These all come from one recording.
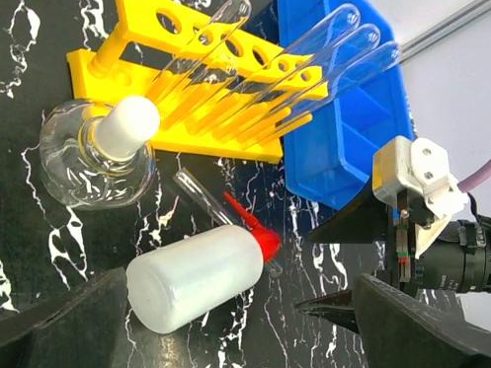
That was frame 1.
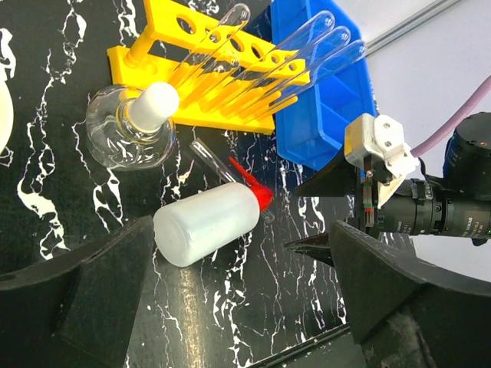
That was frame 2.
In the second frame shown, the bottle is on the left.
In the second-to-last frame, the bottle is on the left.
